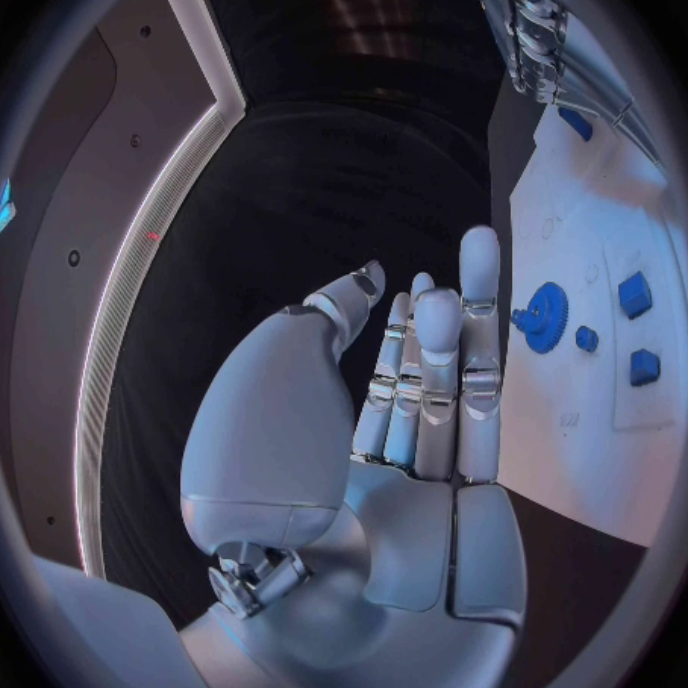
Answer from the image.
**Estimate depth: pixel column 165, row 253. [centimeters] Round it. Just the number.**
81

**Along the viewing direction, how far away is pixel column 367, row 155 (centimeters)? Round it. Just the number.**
73

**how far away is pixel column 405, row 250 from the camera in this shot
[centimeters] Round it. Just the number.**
63

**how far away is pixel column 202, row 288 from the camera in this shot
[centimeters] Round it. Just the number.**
71

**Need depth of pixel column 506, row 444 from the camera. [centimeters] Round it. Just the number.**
19

